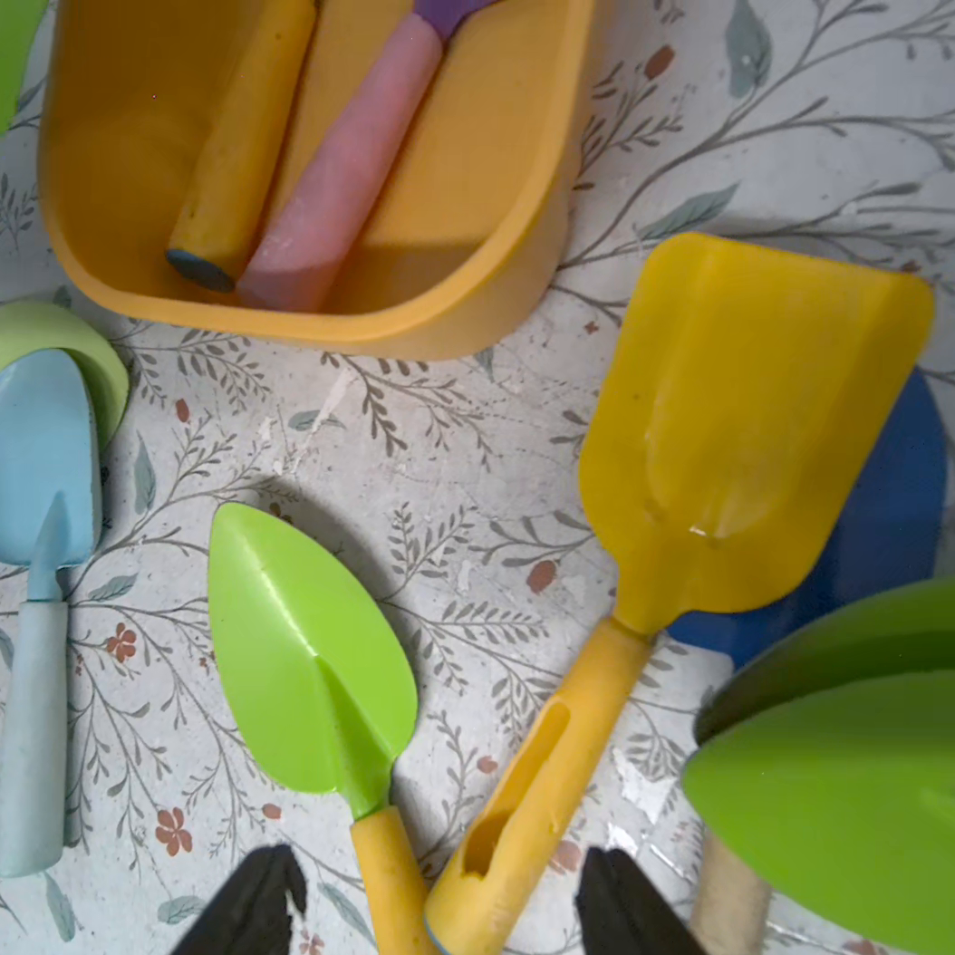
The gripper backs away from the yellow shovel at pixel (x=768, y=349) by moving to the left.
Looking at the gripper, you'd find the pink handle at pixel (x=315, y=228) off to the left in this shot.
